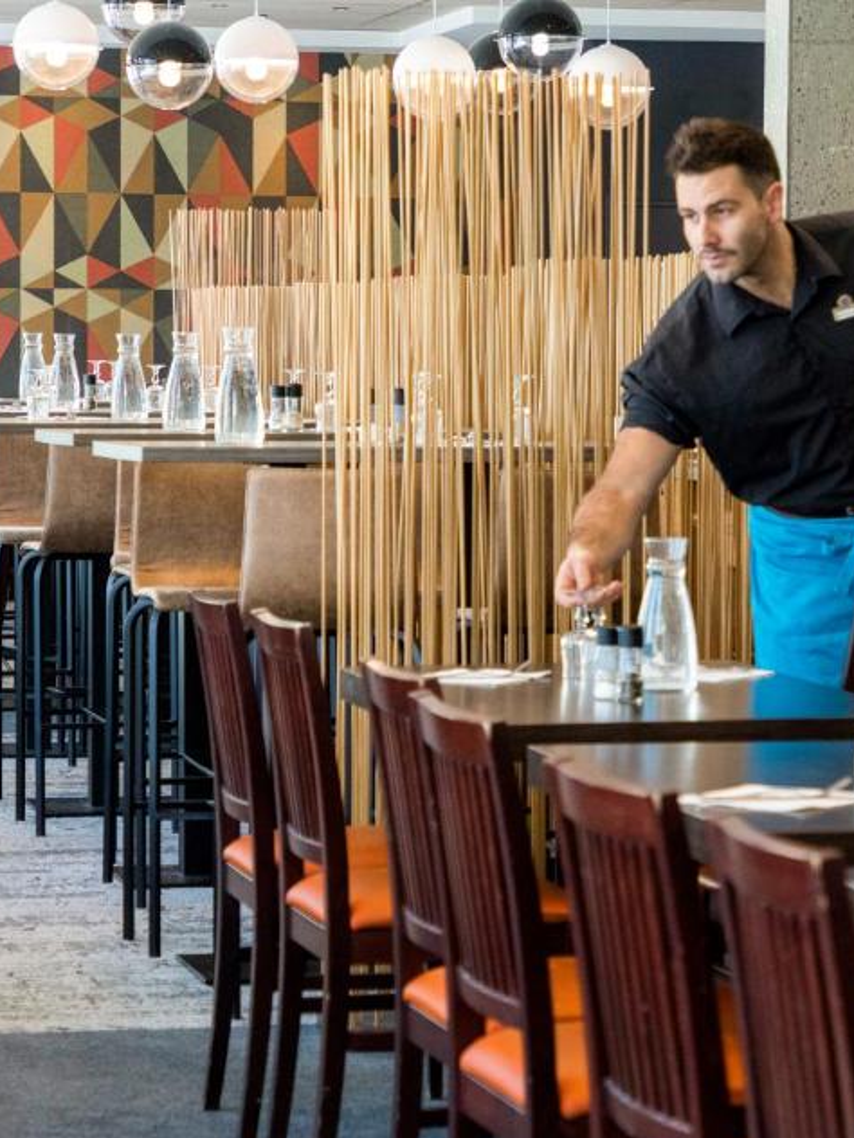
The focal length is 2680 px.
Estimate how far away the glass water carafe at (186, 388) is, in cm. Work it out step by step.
Edge pixels: (183, 332), (183, 432)
True size ≈ 29.1 cm
Apparent size = 432 - 332 = 100 px
Distance = focal length × true size / apparent size = 2680 × 29.1 / 100 = 779.9 cm
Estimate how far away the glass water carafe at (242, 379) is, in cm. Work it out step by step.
Edge pixels: (240, 327), (240, 445)
True size ≈ 29.5 cm
Apparent size = 445 - 327 = 118 px
Distance = focal length × true size / apparent size = 2680 × 29.5 / 118 = 670.0 cm
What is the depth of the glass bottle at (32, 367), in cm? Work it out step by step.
Edge pixels: (30, 332), (30, 403)
True size ≈ 33.1 cm
Apparent size = 403 - 332 = 71 px
Distance = focal length × true size / apparent size = 2680 × 33.1 / 71 = 1249.4 cm
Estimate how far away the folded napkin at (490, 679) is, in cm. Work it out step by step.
Edge pixels: (432, 676), (548, 676)
True size ≈ 20.5 cm
Apparent size = 548 - 432 = 116 px
Distance = focal length × true size / apparent size = 2680 × 20.5 / 116 = 473.6 cm
